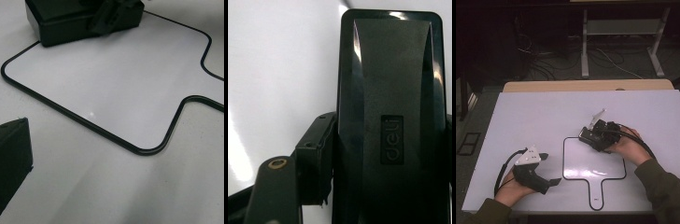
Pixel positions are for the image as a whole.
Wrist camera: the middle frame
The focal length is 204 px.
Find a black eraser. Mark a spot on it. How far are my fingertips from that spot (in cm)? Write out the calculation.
Where the fingertips would meet: pixel (382, 123), depth ≈ 11.2 cm
Black eraser: pixel (391, 116), depth ≈ 7.7 cm
Ahead = object depth - fingertip depth = 7.7 - 11.2 = -3.5 cm
Right of the fingertips ≈ 0.1 cm
Down from the fingertips ≈ -0.5 cm
Straight-line distance = √(ahead² + right² + down²) = √((-3.5)² + 0.1² + (-0.5)²) = 3.5 cm
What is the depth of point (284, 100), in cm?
11.3
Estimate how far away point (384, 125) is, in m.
0.076
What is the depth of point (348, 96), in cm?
7.8
